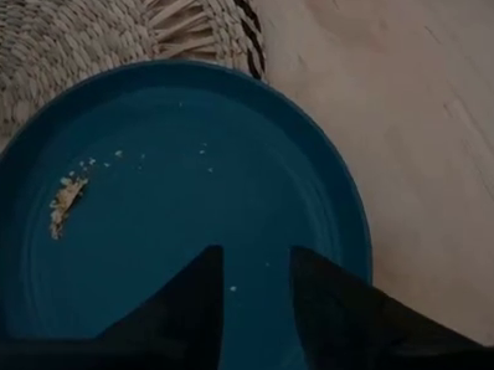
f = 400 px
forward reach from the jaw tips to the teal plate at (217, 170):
11.5 cm.
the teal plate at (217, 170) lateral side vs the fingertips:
Left.
